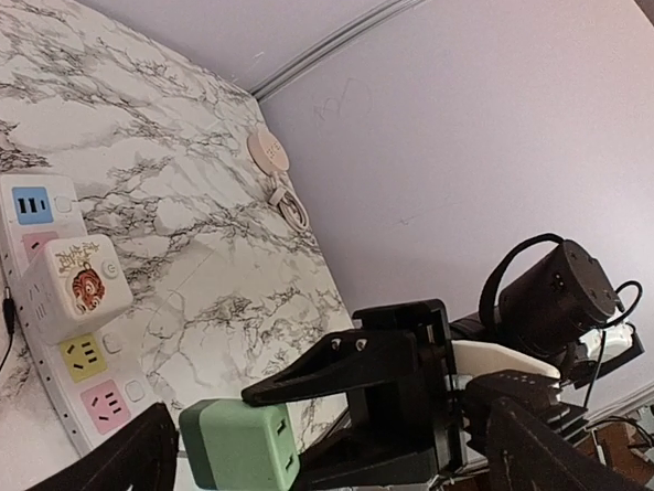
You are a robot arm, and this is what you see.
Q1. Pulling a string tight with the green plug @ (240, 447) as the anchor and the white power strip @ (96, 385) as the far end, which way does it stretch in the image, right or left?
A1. left

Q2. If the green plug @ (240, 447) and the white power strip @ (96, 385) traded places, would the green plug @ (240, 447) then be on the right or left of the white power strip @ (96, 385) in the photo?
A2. left

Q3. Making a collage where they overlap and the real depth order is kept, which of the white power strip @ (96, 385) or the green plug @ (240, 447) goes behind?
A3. the white power strip

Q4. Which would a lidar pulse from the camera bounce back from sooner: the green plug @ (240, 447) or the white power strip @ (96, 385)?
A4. the green plug

